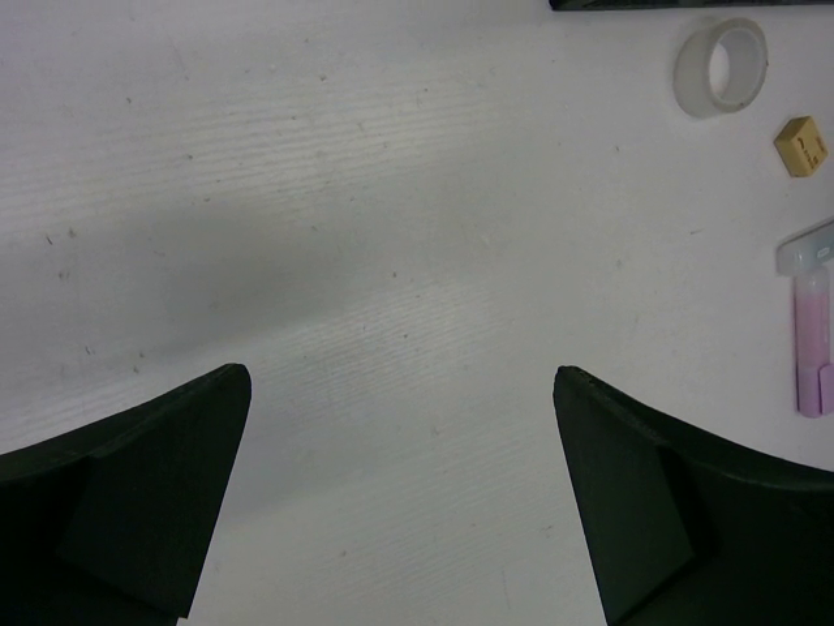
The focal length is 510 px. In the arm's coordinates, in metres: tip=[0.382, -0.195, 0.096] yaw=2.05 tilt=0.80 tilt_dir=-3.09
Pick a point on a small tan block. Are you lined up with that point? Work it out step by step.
Small tan block: at (800, 144)
Spot straight below the gripper: (329, 323)
Error right in the picture: about 0.300 m
Error up in the picture: about 0.093 m
Picture right, in the arm's axes = (cos(yaw), sin(yaw)) = (cos(2.05), sin(2.05)) = (-0.461, 0.887)
Picture up, in the arm's axes = (-sin(yaw), cos(yaw)) = (-0.887, -0.461)
Move = error right * picture right + error up * picture up = 0.300 * (-0.461, 0.887) + 0.093 * (-0.887, -0.461) = (-0.221, 0.223) m
New position = tip + move = (0.382, -0.195) + (-0.221, 0.223) = (0.161, 0.028) m
Distance to move = sqrt((-0.221)^2 + 0.223^2) = 0.314 m
Lined up (within 0.02 m)? 0.314 >= 0.02, so no
